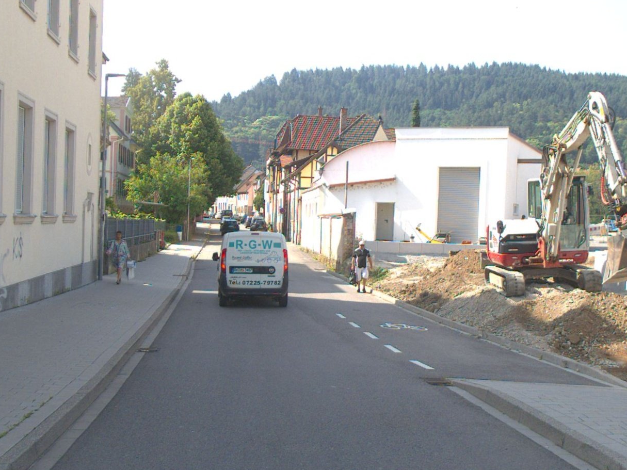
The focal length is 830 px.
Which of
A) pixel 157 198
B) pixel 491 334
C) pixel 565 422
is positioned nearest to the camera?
pixel 565 422

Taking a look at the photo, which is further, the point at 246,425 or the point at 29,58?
the point at 29,58

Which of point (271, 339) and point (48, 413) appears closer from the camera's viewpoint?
point (48, 413)

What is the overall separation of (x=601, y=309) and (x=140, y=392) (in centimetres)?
942

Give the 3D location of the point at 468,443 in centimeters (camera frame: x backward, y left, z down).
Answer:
(-683, -127, 163)

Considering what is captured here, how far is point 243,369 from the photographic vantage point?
34.6 feet

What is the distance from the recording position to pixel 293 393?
8.95m

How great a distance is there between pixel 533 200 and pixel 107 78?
13.9m

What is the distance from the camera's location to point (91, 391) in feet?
26.7

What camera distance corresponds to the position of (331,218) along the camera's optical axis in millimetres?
41765

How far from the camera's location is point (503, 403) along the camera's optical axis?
8475mm

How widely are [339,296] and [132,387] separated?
676 inches

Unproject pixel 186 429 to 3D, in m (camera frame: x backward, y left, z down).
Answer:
(-7.00, 1.08, 1.57)

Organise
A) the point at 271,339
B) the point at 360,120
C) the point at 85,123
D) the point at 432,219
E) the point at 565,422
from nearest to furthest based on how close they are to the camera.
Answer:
the point at 565,422, the point at 271,339, the point at 85,123, the point at 432,219, the point at 360,120

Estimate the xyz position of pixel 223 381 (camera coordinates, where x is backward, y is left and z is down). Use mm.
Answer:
(-9503, 1030, 1599)

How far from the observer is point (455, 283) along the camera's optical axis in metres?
22.9

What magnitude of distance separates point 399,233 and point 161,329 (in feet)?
104

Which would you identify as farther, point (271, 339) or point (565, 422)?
point (271, 339)

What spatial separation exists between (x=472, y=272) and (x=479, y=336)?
28.9 feet

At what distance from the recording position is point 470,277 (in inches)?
965

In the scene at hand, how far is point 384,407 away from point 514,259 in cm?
1181

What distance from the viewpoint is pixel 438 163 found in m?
45.3

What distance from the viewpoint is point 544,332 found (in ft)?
49.7
